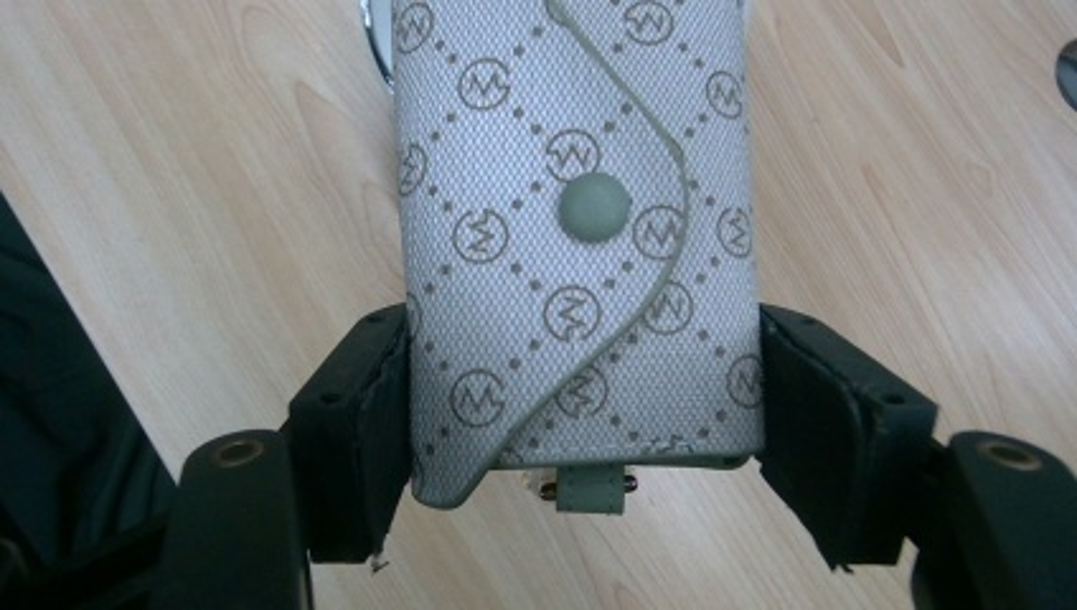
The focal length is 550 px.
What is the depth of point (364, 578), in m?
0.234
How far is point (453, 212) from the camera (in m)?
0.083
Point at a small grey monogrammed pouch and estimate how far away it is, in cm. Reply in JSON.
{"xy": [577, 230], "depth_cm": 8.1}
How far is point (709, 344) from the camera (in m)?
0.084
